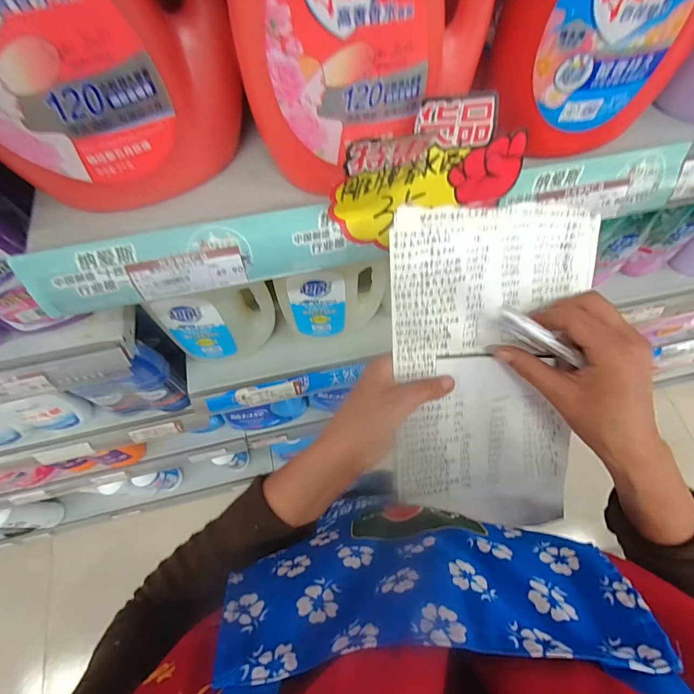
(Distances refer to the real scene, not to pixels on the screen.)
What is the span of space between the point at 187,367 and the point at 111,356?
200mm

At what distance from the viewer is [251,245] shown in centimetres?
33.0

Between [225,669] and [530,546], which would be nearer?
[225,669]

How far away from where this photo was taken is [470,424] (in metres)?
0.338

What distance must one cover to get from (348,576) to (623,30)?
413 mm

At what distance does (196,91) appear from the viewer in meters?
0.289

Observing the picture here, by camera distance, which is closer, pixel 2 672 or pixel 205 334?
pixel 205 334

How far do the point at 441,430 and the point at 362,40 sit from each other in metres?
0.292

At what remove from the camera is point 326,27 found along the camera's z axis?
0.747 feet

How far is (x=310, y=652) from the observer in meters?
0.188

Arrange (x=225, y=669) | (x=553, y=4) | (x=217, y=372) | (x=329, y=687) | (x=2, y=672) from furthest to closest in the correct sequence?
(x=2, y=672) > (x=217, y=372) > (x=553, y=4) > (x=225, y=669) > (x=329, y=687)

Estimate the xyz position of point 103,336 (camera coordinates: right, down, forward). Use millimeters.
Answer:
(-282, -12, 442)

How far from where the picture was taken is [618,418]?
0.262 m

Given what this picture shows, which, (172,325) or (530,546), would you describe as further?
(172,325)

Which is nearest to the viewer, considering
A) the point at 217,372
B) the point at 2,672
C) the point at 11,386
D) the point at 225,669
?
the point at 225,669

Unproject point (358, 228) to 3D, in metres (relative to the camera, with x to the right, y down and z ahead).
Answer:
(0.010, -0.106, 0.339)

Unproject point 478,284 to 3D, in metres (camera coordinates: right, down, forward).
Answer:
(0.106, -0.050, 0.306)

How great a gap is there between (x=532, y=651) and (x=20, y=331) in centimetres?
54.8

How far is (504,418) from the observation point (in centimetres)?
33.8

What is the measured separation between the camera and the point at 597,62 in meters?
0.284

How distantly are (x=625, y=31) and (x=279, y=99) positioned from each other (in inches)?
9.71

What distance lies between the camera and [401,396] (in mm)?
298

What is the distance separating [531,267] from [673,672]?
0.248 m
